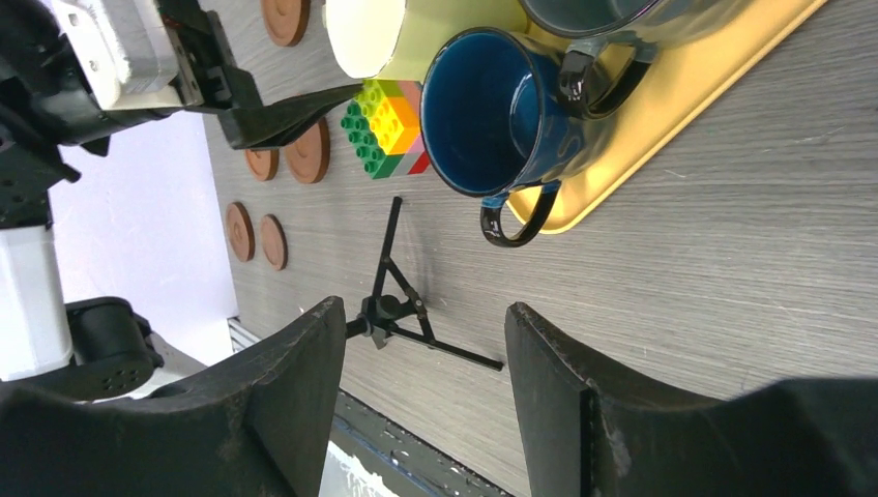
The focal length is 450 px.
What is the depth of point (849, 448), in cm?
3.1
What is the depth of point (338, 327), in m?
0.136
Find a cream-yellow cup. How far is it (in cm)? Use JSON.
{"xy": [388, 33], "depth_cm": 23.7}
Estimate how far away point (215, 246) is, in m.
0.968
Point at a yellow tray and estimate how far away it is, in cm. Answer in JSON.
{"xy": [672, 97], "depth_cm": 24.3}
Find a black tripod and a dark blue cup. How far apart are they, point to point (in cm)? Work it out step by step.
Black tripod: pixel (376, 325), depth ≈ 40.4 cm
Dark blue cup: pixel (504, 140), depth ≈ 30.2 cm
Offset in the image plane ≈ 17.3 cm
Depth offset = 40.4 − 30.2 = 10.2 cm
Distance = √(offset in the image plane² + depth offset²) = √(17.3² + 10.2²) = 20.1 cm
